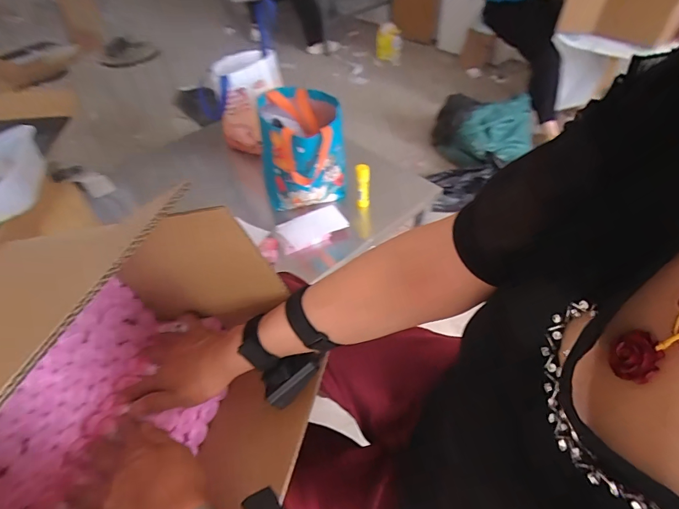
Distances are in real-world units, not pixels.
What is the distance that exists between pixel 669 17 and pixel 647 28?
0.237ft

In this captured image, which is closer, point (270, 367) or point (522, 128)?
point (270, 367)

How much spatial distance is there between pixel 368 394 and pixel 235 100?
916mm

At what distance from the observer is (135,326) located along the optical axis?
0.557 meters

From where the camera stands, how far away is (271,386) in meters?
0.422

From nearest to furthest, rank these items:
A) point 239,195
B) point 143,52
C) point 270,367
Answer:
1. point 270,367
2. point 239,195
3. point 143,52

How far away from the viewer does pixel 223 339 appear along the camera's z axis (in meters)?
0.445

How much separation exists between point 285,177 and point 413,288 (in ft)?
2.188

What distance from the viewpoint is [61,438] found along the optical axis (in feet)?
1.516

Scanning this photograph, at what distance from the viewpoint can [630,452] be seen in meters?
0.163

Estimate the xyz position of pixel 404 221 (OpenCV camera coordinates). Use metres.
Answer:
(0.169, -0.087, 0.997)

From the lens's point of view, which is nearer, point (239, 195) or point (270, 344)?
point (270, 344)

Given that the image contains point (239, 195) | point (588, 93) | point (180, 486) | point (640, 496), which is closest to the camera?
point (640, 496)

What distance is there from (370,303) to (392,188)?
1.077 meters

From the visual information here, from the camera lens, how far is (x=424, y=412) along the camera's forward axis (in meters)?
0.520

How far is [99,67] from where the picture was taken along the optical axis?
2226mm

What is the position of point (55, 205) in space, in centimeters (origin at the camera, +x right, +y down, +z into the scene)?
(-79.8, -13.9, 107.9)

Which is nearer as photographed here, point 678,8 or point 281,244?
point 281,244

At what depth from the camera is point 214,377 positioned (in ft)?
1.391

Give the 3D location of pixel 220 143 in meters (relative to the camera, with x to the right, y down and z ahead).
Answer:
(-0.435, -0.407, 1.404)

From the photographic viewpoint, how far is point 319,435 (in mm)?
577

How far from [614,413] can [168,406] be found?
17.40 inches

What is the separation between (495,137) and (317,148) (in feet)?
4.110
